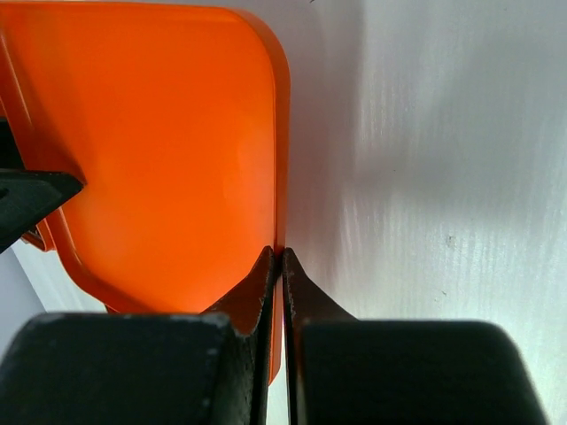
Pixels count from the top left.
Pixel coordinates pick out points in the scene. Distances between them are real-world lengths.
[INFO] straight-line distance the spot at 27,37 to the spot at 31,209: 9 centimeters.
[INFO] straight-line distance the spot at 330,91 to the spot at 15,208: 18 centimeters.
[INFO] straight-line distance the spot at 544,355 to the spot at 390,128: 12 centimeters.
[INFO] the spot at 300,88 distance to camera: 16 centimeters.
[INFO] sensor-to-spot at 15,208 distance: 19 centimeters.
[INFO] camera-to-spot at 27,37 distance: 18 centimeters.
[INFO] the spot at 31,209 distance from lens: 20 centimeters.
[INFO] the spot at 390,128 distance to camera: 15 centimeters.
